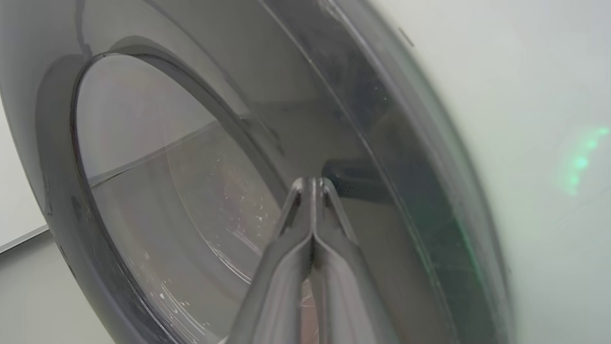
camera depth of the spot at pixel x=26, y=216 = 84.5 centimetres
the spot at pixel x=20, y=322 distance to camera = 67.7 centimetres
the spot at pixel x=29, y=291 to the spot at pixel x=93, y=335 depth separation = 11.7 centimetres
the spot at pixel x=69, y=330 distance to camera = 65.9 centimetres
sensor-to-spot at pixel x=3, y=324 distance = 67.1 centimetres
